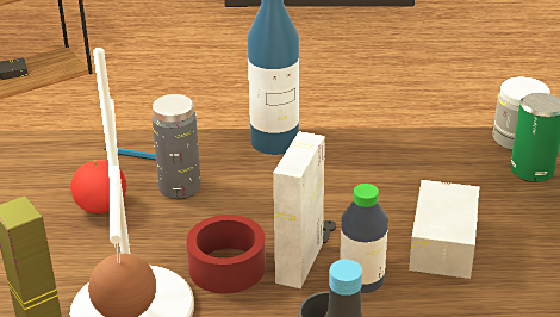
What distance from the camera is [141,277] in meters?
0.902

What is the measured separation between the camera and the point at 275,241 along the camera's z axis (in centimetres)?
112.0

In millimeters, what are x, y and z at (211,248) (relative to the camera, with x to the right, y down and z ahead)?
(-90, 119, 1209)

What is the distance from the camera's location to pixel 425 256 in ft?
3.791

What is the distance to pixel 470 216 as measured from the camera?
1175 mm

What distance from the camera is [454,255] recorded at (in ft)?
3.753

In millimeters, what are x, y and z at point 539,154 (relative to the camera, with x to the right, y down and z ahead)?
(377, -6, 1299)

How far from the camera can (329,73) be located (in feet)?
9.654

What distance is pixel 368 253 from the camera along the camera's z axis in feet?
3.625

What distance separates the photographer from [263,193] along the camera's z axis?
1.319m

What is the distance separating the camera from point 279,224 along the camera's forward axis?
1103 mm

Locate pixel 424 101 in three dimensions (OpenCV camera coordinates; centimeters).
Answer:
(45.0, -17.5, 278.5)
